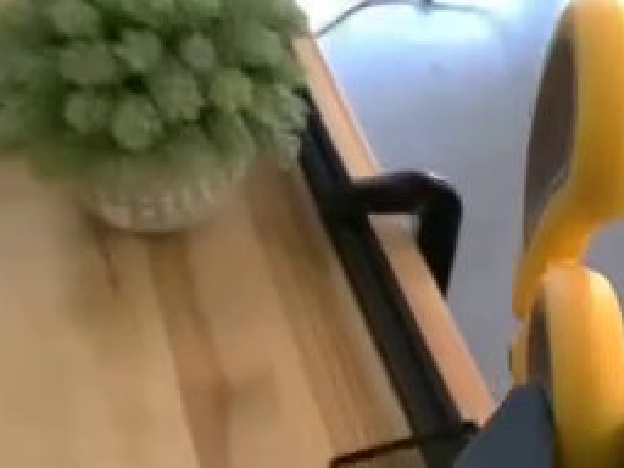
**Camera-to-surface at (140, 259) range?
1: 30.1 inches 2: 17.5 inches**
2

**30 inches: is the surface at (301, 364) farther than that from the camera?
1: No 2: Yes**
1

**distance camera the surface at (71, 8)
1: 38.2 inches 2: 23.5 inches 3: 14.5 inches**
3

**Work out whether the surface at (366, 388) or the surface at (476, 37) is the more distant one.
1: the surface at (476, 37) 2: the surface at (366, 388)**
1

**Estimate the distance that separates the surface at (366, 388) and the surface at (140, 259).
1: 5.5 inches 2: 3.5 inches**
1

